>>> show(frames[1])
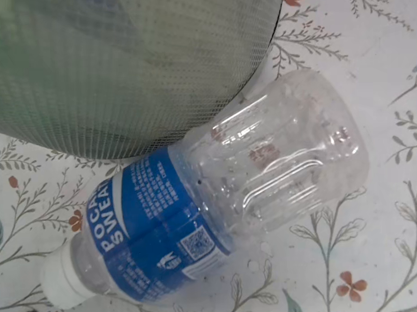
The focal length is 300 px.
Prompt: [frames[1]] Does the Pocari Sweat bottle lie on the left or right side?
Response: right

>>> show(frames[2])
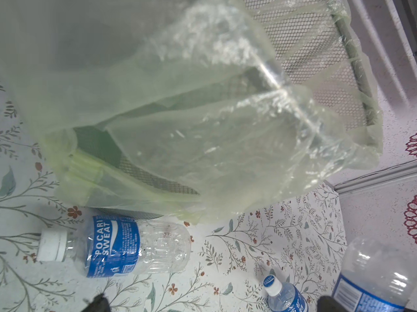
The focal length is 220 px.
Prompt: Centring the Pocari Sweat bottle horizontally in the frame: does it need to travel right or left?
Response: right

